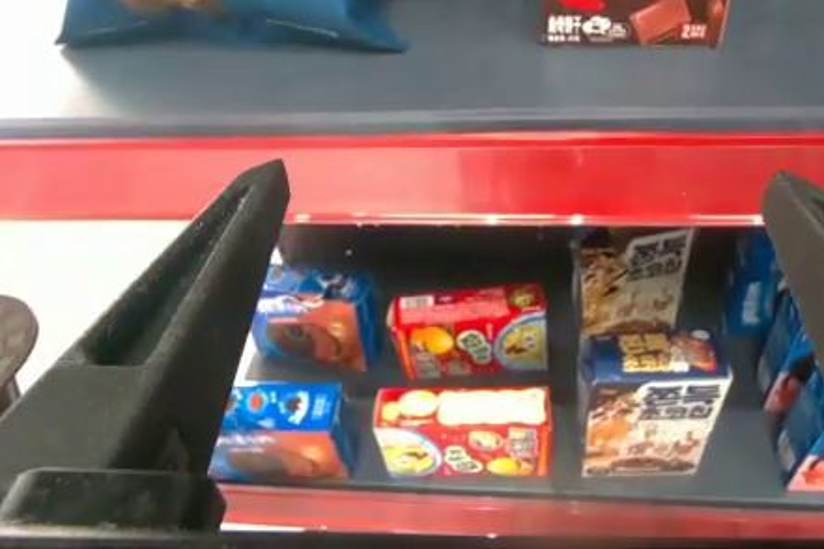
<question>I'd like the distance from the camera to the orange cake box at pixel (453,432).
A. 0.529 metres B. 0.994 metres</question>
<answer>A</answer>
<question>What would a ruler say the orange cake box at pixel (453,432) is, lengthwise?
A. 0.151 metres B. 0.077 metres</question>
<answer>A</answer>
